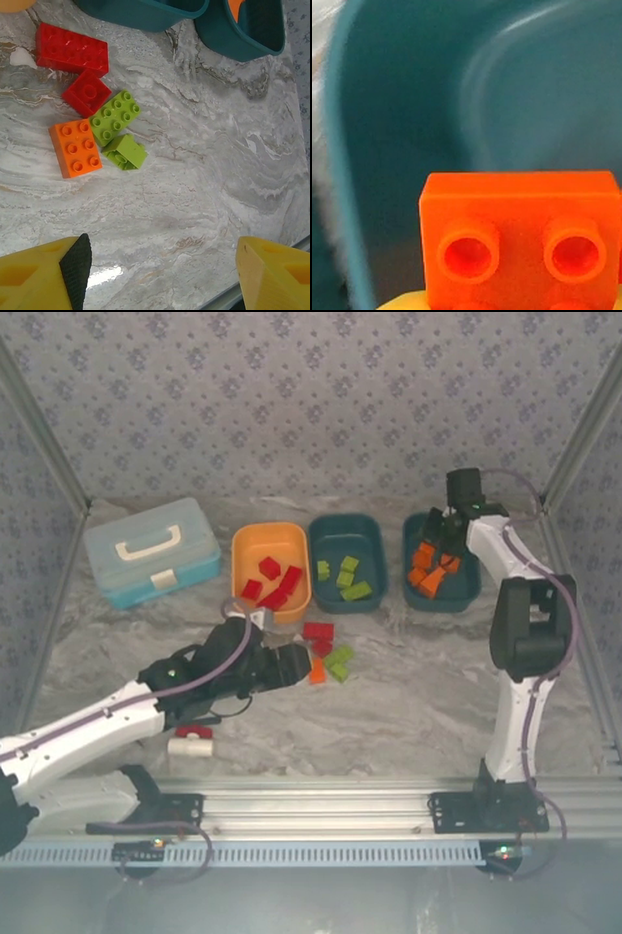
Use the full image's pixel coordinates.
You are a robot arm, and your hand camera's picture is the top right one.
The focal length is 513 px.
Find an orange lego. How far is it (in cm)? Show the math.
Pixel: (521, 290)
Edge pixels: (430, 305), (613, 305)
Size in the image = 613 - 430 = 183 px
Real size: about 3.0 cm
Depth = focal length * real size / size in the image = 513 * 3.0 / 183 = 8.4 cm
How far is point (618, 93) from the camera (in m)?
0.18
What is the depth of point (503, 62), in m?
0.19
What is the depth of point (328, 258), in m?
0.21
